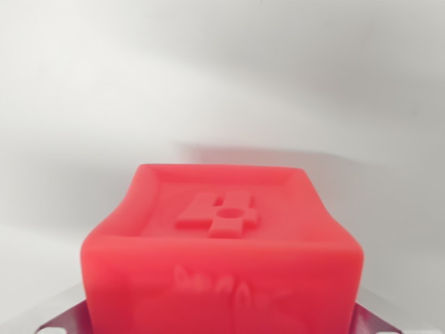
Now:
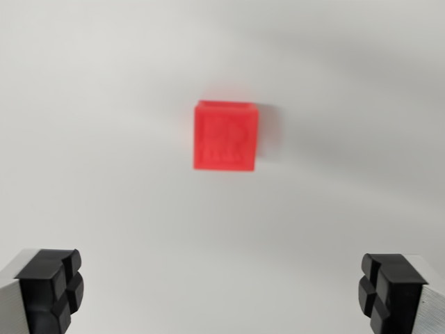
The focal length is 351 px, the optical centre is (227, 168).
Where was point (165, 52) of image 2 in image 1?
[70, 24]
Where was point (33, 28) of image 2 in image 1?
out of view
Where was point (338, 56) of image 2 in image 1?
out of view
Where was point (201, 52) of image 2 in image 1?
[163, 24]
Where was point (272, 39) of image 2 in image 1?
out of view
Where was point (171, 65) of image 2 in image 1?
[86, 57]
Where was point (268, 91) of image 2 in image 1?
[331, 121]
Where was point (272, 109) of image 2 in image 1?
[337, 164]
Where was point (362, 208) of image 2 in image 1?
out of view
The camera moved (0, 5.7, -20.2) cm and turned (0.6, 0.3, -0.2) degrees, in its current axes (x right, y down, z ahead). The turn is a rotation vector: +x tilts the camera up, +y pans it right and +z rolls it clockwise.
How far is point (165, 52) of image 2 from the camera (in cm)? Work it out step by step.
Same point in image 1: (70, 24)
Lens distortion: small
Corrected for the turn = (70, 24) rotated by (-0.6, -0.3, 0.2) degrees = (69, 27)
Parallax in x = 69 − 165 = -96 px
Pixels from centre = 69 − 227 = -158 px
Depth = (focal length × move right − pixels from centre × move ahead) ÷ parallax = (351 × 0 − (-158) × (-20.2)) ÷ (-96) = (0 − 3191.6) ÷ (-96) = -3191.6 ÷ (-96) = 33.2 cm
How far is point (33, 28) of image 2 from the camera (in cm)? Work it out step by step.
Same point in image 1: out of view, so can't triangulate
Depth ≈ 32.5 cm
